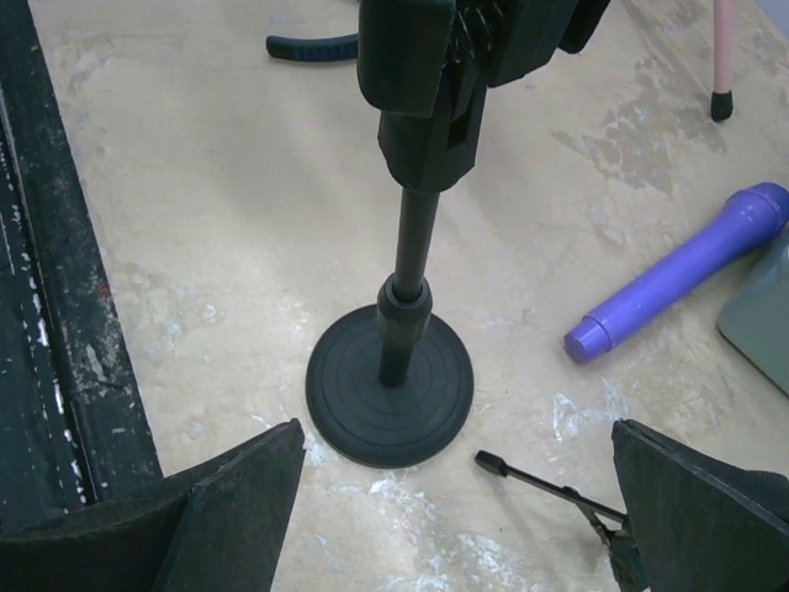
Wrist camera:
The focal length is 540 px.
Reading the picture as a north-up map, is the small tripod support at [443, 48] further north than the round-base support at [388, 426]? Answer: Yes.
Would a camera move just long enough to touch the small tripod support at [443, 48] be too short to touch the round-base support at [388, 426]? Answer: Yes.
